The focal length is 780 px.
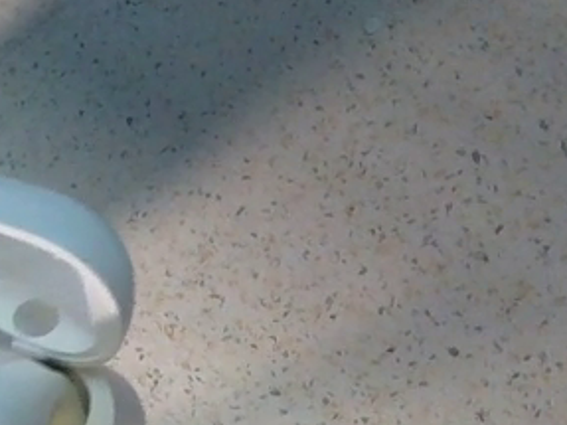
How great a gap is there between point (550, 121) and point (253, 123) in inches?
4.67

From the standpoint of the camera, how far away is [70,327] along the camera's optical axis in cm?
10.0

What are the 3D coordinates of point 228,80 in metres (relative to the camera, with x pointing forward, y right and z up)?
(0.346, -0.025, 0.058)

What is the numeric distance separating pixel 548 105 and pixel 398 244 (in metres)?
0.075

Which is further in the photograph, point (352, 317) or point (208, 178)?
point (208, 178)

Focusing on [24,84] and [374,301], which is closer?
[374,301]

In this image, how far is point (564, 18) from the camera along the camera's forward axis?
0.305 m

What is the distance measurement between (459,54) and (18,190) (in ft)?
0.828

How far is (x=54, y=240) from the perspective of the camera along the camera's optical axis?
88mm

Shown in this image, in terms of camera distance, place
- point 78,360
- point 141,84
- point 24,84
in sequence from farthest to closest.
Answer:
point 24,84, point 141,84, point 78,360

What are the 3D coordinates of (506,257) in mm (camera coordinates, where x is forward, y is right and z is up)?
(290, 81, -17)

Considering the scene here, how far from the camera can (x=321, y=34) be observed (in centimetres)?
33.6

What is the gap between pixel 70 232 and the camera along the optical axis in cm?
8.9

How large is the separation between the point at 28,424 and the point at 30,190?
0.031 metres

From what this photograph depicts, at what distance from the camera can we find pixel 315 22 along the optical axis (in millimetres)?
339

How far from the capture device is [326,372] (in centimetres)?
30.1

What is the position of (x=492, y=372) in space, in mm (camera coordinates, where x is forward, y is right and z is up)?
(282, 75, -58)

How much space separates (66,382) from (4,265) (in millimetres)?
21

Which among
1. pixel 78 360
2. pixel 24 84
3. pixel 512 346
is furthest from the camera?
pixel 24 84

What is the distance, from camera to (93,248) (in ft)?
0.294

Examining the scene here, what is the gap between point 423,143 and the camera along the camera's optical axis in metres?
0.311

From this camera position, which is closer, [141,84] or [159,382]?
[159,382]

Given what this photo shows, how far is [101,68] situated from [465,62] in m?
0.169
